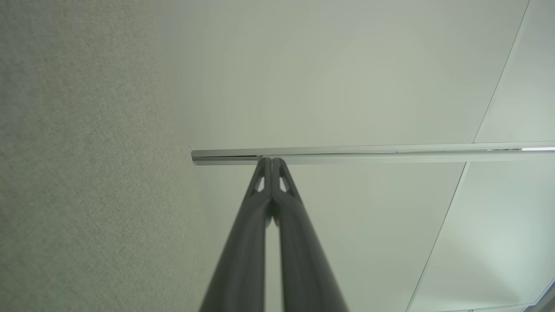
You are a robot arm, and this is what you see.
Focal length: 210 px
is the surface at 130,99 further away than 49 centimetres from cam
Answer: No.
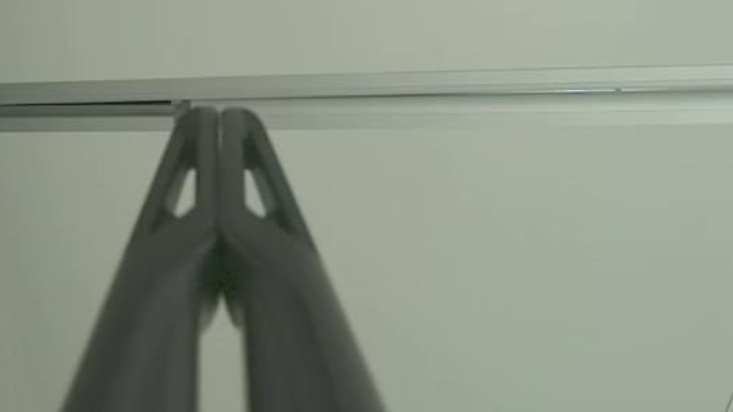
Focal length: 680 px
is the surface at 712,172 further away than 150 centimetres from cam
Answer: No.
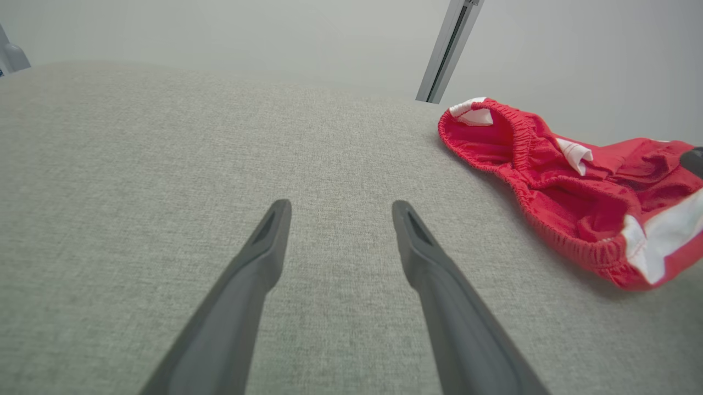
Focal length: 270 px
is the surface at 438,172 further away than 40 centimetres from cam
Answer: No.
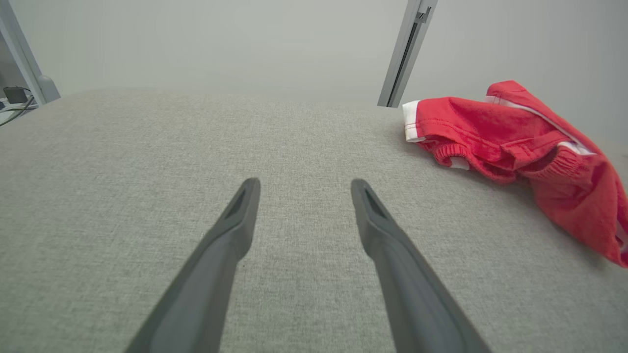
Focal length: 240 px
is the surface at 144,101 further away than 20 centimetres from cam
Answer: Yes.
